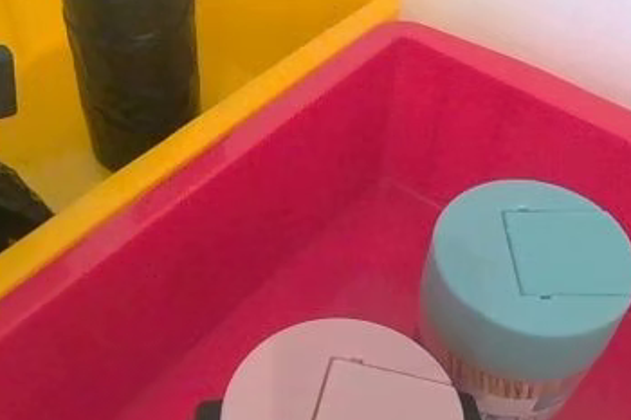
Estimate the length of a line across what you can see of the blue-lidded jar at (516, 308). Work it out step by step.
Physical size ≈ 4.6 cm
Edges: (431, 244), (590, 363)
Size in the image = √((590 - 431)² + (363 - 244)²) = 199 px
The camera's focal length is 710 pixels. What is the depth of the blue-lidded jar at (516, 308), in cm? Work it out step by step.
Depth = focal length × physical size / size in the image = 710 × 4.6 / 199 = 16.4 cm
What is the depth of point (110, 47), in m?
0.238
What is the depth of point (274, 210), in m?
0.241
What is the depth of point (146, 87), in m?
0.254
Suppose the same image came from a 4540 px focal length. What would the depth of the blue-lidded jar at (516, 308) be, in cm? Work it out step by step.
Depth = focal length × physical size / size in the image = 4540 × 4.6 / 199 = 104.9 cm
